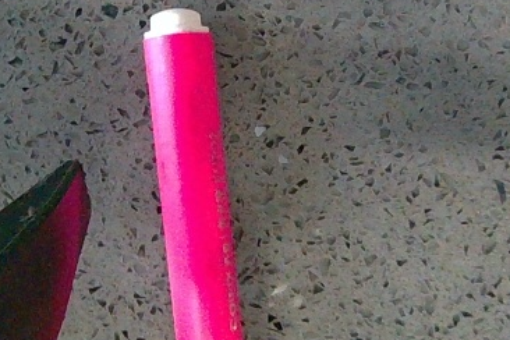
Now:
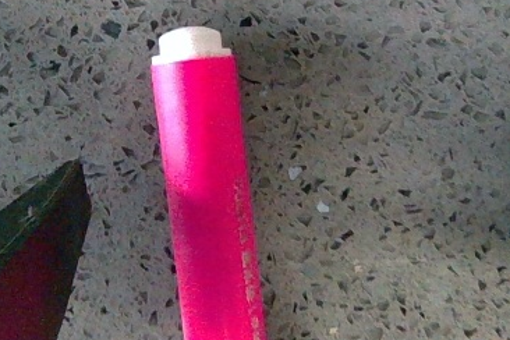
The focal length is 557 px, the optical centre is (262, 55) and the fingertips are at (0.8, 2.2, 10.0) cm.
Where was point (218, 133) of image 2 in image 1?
[197, 97]
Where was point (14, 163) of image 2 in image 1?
[27, 121]
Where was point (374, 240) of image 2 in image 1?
[324, 186]
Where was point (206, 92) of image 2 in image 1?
[188, 62]
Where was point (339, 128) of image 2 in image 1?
[296, 94]
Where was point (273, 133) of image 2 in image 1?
[243, 98]
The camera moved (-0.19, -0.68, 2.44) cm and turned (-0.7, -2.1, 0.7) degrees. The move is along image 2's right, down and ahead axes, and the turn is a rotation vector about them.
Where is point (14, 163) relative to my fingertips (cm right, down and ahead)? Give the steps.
Same point in image 1: (27, 121)
Lens distortion: small
Without the rotation = (27, 121) rotated by (0.7, 2.1, -0.7) degrees = (52, 116)
Disparity in y = 116 - 163 = -47 px
Pixels from centre = 116 - 55 = 61 px
Depth = (focal length * move down - pixels from centre * move ahead) / disparity = (557 * (-0.68) - 61 * 2.44) / (-47) = (-378.76 - 148.84) / (-47) = -527.6 / (-47) = 11.2 cm
Right of the camera = (x - centre x) * depth / focal length = (14 - 262) * 11.2 / 557 = -5.0 cm
Down from the camera = (y - centre y) * depth / focal length = (163 - 55) * 11.2 / 557 = 2.2 cm
Offset = (right, down, depth) - fingertips = (-5.0, 2.2, 11.2) - (0.8, 2.2, 10.0) = (-5.8, 0.0, 1.2) cm
Is that point where the fingertips would close? no
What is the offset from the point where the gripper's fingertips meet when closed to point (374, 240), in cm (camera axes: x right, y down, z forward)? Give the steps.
Same point in image 1: (324, 186)
Lens distortion: small
Without the rotation = (324, 186) rotated by (0.7, 2.1, -0.7) degrees = (346, 179)
Disparity in y = 179 - 240 = -61 px
Pixels from centre = 179 - 55 = 124 px
Depth = (focal length * move down - pixels from centre * move ahead) / disparity = (557 * (-0.68) - 124 * 2.44) / (-61) = (-378.76 - 302.56) / (-61) = -681.32 / (-61) = 11.2 cm
Right of the camera = (x - centre x) * depth / focal length = (374 - 262) * 11.2 / 557 = 2.3 cm
Down from the camera = (y - centre y) * depth / focal length = (240 - 55) * 11.2 / 557 = 3.7 cm
Offset = (right, down, depth) - fingertips = (2.3, 3.7, 11.2) - (0.8, 2.2, 10.0) = (1.5, 1.5, 1.2) cm
Is that point where the fingertips would close? no
